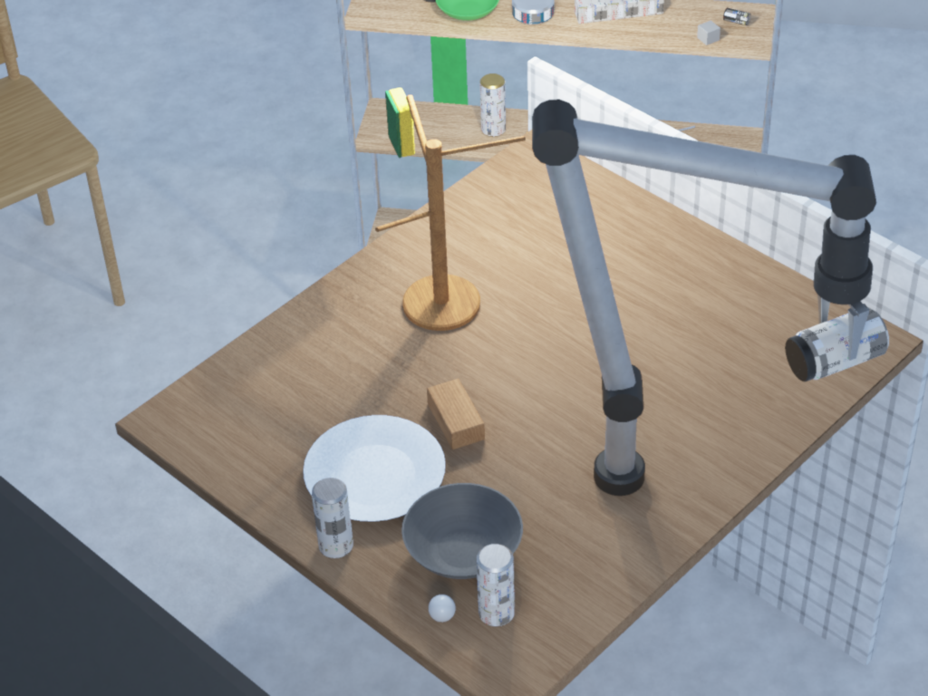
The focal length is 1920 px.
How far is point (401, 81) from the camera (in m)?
5.312
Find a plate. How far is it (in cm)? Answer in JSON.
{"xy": [377, 464], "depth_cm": 306.4}
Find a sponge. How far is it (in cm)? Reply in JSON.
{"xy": [400, 122], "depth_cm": 320.5}
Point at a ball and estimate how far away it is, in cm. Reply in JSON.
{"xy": [441, 608], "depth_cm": 281.5}
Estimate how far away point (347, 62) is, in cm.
392.2
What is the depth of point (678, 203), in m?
3.491
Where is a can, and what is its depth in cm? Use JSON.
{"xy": [333, 517], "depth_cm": 286.2}
